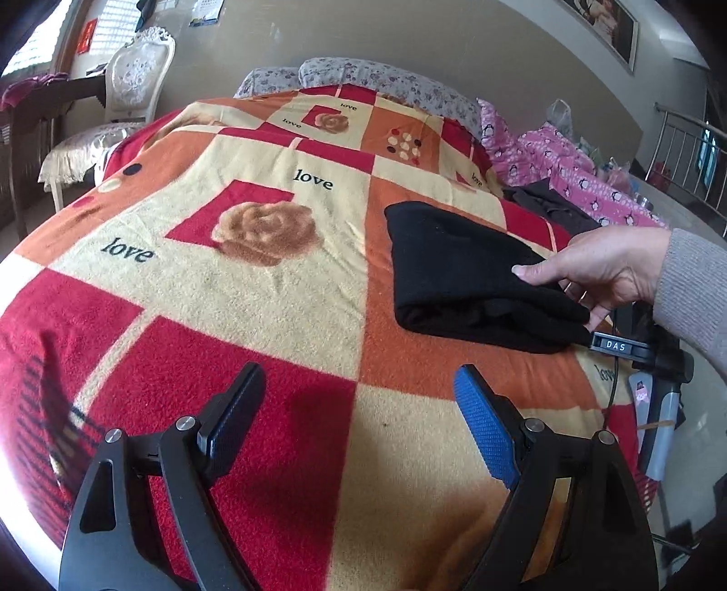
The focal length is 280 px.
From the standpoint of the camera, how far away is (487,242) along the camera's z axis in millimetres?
236

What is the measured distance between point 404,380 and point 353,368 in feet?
0.10

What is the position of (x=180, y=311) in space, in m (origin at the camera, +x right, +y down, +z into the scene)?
(-0.109, 0.009, 0.144)

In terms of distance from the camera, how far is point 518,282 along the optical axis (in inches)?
7.75

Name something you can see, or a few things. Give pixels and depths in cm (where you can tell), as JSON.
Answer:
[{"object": "white chair", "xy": [118, 100]}, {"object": "checked bed blanket", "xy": [282, 282], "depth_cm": 19.5}, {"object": "black pants", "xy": [459, 268], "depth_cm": 20.3}]

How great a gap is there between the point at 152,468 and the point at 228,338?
95 millimetres

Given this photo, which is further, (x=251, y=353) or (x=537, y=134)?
(x=537, y=134)

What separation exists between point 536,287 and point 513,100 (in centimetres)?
156.9

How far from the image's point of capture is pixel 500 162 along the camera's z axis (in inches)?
38.33

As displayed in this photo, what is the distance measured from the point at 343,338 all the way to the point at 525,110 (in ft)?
5.66

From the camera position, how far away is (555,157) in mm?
997

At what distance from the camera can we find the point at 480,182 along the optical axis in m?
0.90

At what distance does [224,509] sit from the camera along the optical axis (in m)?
0.08

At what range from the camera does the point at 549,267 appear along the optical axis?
0.19m

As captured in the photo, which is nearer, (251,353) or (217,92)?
(251,353)

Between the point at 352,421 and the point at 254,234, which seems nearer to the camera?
the point at 352,421

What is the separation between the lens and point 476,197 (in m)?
0.44

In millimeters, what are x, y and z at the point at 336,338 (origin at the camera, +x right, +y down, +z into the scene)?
(-15, 25, 169)
